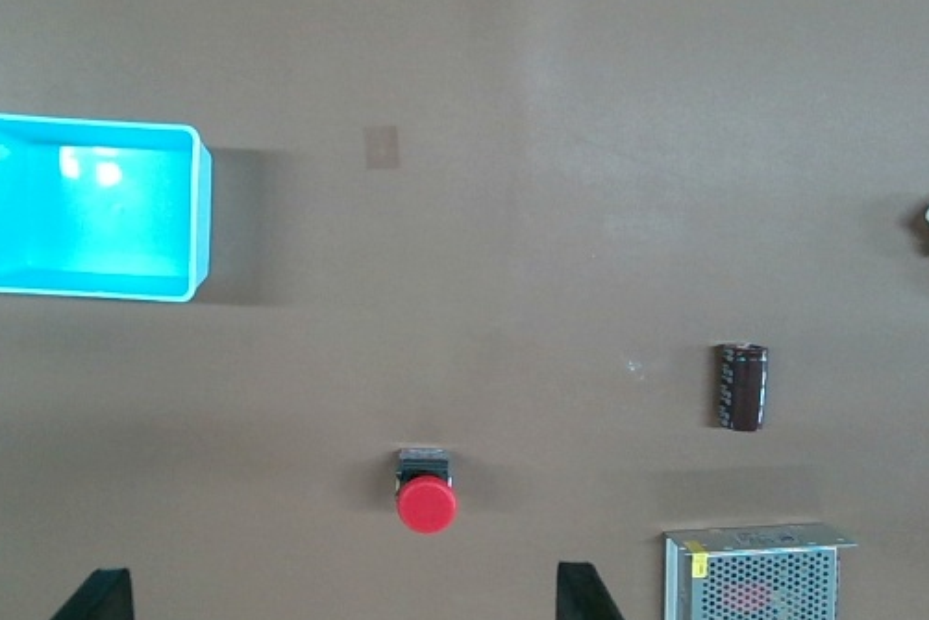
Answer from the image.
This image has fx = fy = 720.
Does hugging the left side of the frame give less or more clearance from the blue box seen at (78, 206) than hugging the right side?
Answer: less
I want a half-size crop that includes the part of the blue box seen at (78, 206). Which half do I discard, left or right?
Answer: right
